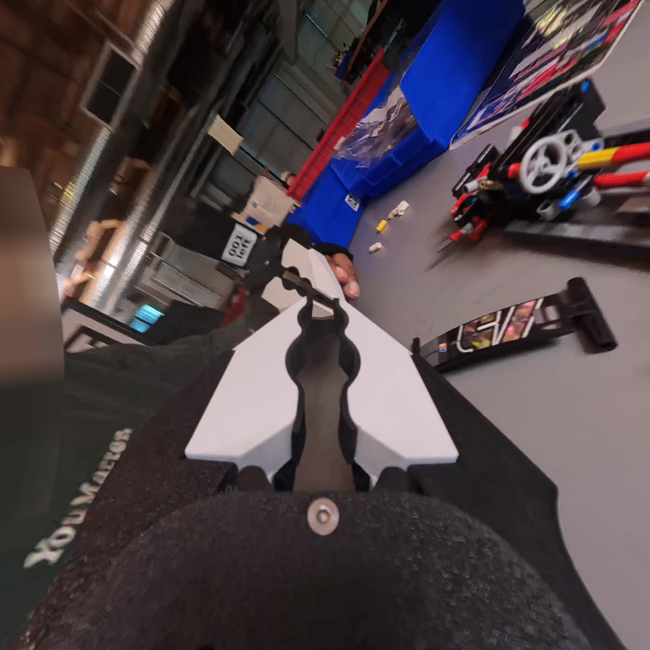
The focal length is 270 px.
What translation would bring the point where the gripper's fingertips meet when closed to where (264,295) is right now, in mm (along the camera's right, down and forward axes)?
(-58, -14, 112)

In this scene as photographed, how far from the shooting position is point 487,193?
0.196 metres

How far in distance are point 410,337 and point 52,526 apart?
31.4 cm

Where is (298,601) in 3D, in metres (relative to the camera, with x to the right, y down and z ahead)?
(-0.004, 0.041, 0.040)

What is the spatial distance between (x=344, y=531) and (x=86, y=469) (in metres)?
0.311

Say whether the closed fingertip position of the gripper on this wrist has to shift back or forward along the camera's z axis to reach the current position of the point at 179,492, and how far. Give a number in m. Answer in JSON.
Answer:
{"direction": "back", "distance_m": 0.096}

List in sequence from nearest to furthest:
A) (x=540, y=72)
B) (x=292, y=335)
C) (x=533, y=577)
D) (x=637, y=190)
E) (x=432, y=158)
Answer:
(x=533, y=577)
(x=292, y=335)
(x=637, y=190)
(x=540, y=72)
(x=432, y=158)

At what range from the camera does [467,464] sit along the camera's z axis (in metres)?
0.062

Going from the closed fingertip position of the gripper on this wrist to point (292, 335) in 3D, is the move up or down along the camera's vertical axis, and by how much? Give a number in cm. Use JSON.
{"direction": "down", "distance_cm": 1.8}

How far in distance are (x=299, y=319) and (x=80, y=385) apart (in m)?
0.346

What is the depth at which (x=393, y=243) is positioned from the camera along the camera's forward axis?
347 mm

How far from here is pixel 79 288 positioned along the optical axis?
4570 millimetres

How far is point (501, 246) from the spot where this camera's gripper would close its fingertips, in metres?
0.138

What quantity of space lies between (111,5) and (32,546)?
15.928 feet

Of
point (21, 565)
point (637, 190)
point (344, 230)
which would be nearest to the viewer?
point (637, 190)

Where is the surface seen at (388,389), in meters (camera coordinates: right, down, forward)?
(0.019, 0.019, 0.081)

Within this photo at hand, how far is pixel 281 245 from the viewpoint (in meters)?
0.268

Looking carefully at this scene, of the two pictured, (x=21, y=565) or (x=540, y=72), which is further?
(x=540, y=72)

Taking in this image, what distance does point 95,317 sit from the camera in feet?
2.345

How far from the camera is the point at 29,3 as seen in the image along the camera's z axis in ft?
7.512

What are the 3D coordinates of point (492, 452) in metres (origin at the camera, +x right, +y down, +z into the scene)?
(0.040, 0.030, 0.064)

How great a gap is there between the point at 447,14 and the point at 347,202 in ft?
0.869

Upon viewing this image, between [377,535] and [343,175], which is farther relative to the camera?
[343,175]

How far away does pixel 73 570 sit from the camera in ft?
0.151

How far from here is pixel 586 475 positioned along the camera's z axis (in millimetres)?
99

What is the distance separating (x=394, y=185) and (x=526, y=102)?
0.219m
